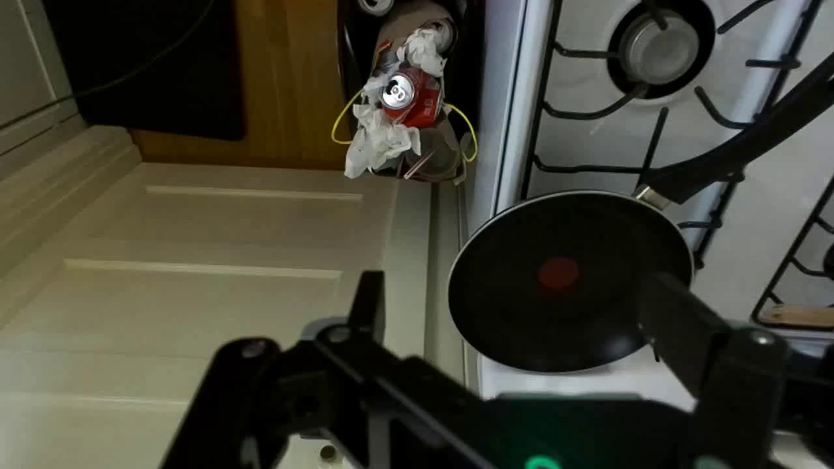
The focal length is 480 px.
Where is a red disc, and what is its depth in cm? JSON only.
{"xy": [558, 274], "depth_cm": 57.0}
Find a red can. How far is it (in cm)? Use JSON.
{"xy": [424, 97], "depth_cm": 73.5}
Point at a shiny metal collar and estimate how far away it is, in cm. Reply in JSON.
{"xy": [651, 197], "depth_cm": 45.8}
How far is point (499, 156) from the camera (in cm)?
54.6
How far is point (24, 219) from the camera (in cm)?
115.4
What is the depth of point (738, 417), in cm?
8.2
